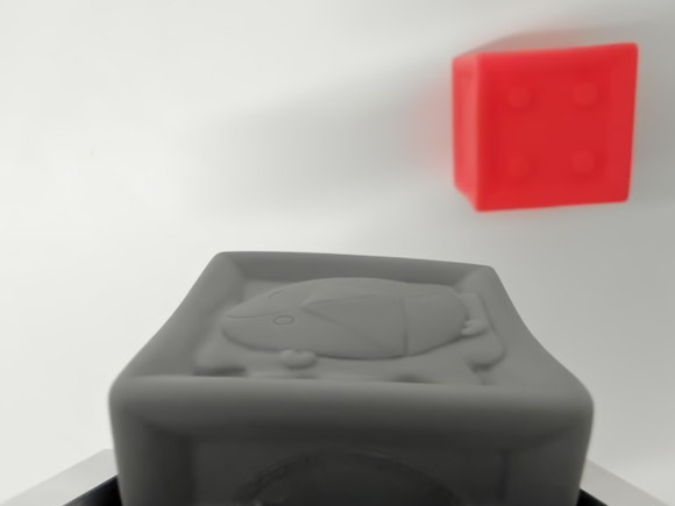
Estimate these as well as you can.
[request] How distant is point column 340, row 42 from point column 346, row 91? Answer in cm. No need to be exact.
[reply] About 2 cm apart.
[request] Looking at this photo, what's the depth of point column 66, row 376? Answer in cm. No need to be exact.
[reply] Depth: 29 cm.
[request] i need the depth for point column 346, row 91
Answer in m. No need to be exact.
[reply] It's roughly 0.25 m from the lens.
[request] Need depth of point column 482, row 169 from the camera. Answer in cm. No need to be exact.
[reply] The depth is 21 cm.
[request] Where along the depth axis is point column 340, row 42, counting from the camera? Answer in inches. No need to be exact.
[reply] Depth: 10 in.
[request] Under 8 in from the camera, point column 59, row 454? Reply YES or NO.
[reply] NO.
